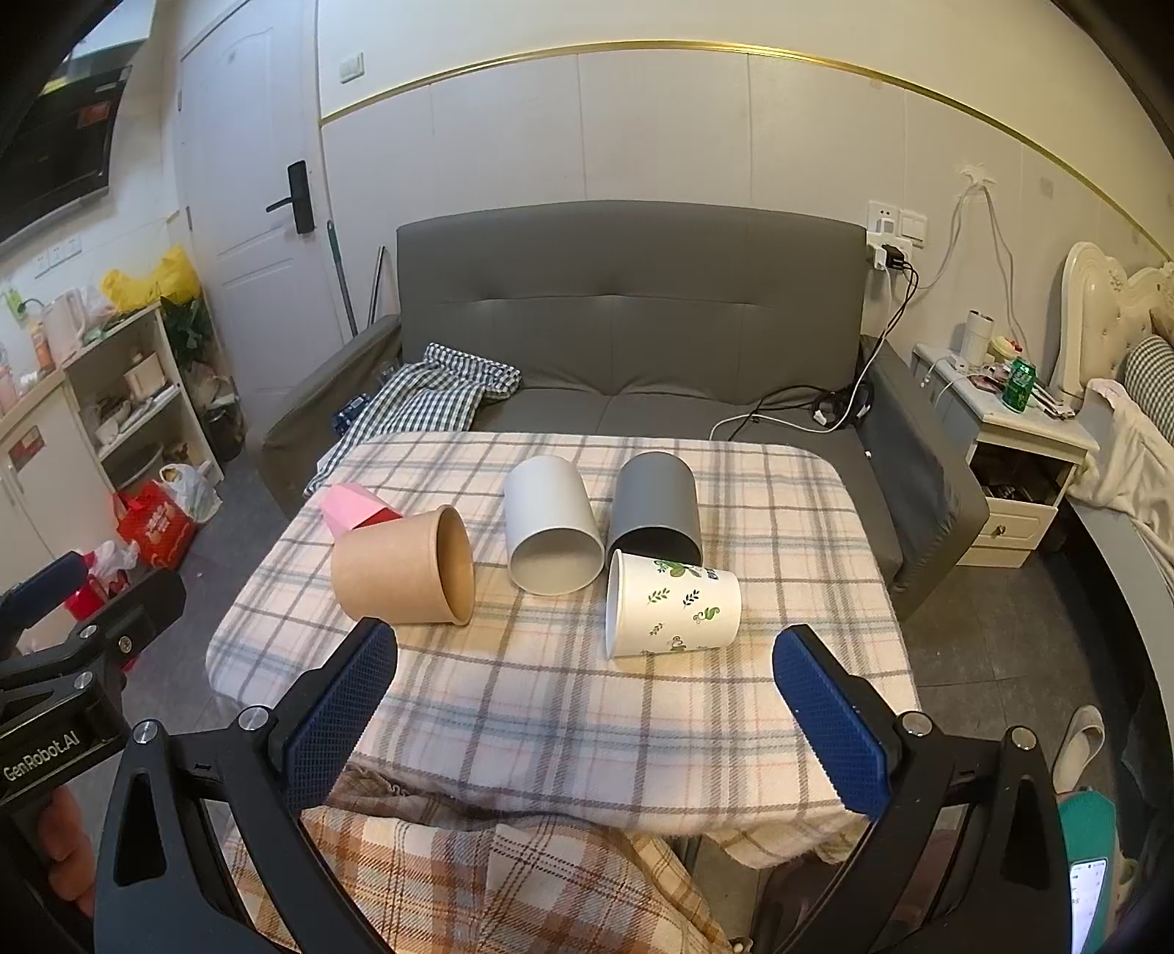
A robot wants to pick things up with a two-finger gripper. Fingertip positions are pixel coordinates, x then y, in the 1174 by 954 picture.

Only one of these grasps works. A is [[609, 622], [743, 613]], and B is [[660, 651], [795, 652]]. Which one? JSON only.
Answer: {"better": "A", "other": "finger_hits_object"}

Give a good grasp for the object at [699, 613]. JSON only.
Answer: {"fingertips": [[610, 617], [745, 614]]}

